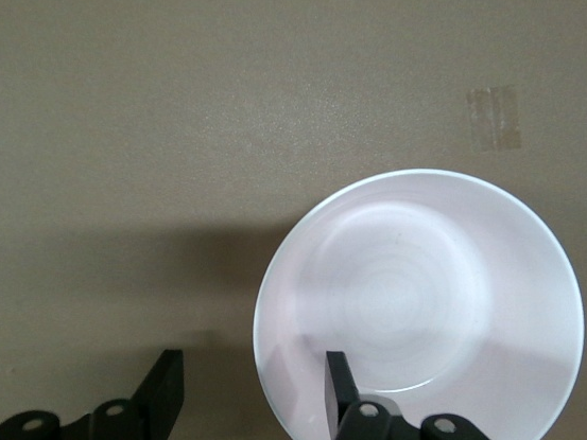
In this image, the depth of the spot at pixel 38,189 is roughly 18.4 centimetres.
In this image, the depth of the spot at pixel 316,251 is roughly 18.8 centimetres.
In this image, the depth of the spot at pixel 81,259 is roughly 18.7 centimetres.
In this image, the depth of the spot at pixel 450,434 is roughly 10.3 centimetres.
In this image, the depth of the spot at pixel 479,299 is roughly 19.2 centimetres.
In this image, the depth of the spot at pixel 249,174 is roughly 18.8 centimetres.
